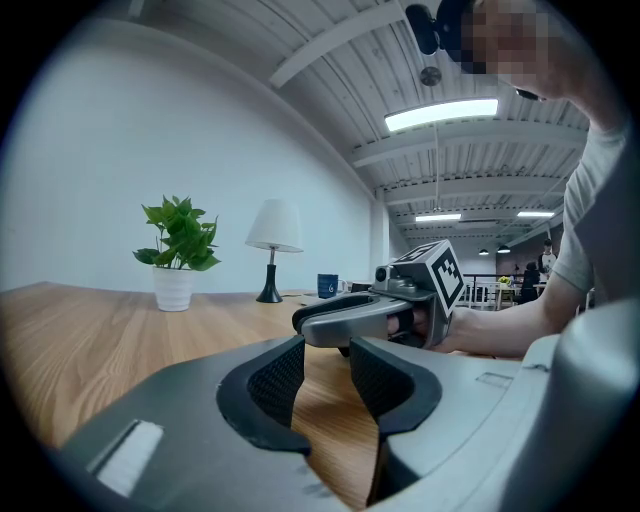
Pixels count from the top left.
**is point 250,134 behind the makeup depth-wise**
Makeup not visible

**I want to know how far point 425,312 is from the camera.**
12.8 cm

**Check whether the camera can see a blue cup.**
Yes

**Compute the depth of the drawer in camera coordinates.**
Not in frame

